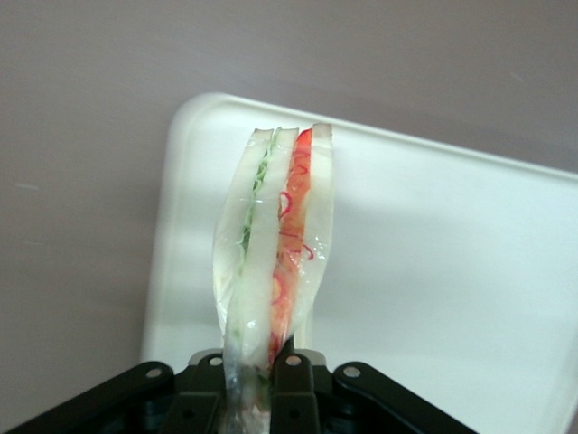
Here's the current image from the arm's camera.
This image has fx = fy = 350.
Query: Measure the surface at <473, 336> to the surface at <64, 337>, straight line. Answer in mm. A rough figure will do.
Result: 337
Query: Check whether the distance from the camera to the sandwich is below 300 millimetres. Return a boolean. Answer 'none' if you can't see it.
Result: True
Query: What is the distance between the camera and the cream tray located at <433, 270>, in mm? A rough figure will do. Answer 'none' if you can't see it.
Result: 282
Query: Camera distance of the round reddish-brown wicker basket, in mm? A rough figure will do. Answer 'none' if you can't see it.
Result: none
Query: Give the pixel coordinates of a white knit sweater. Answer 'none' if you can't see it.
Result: none
